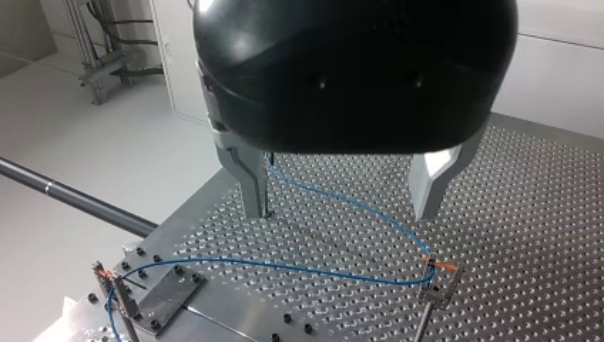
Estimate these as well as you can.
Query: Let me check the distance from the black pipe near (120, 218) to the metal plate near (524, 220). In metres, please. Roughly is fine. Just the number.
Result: 0.66
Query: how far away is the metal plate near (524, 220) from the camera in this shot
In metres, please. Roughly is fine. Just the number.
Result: 0.70
